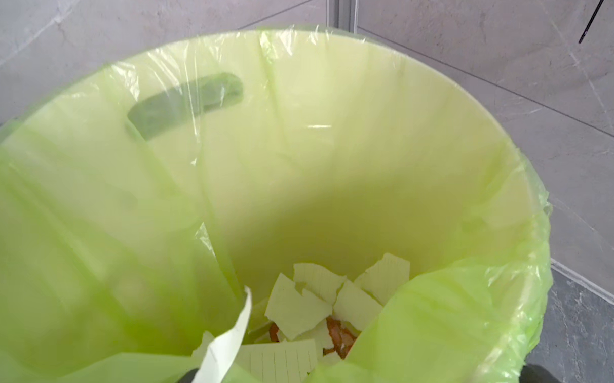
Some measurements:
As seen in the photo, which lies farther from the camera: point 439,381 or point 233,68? point 233,68
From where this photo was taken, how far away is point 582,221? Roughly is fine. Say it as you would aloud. forty-four centimetres
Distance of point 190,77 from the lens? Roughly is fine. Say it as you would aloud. twenty-six centimetres
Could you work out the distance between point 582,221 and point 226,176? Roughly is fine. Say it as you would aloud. forty-nine centimetres
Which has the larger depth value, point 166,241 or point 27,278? point 166,241
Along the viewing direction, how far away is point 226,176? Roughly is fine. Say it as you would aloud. thirty centimetres
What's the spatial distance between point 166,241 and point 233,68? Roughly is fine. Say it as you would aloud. thirteen centimetres
